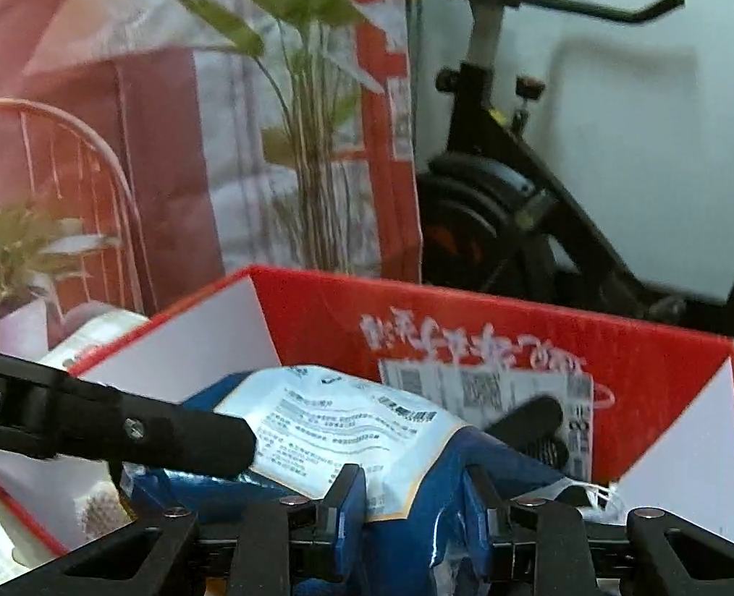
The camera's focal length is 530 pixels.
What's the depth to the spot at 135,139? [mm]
616 mm.
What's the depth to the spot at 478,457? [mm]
147 mm.
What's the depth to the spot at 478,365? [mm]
293 mm.
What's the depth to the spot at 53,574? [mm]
61 mm.
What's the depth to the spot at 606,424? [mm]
264 mm.
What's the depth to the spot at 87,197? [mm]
591 mm.
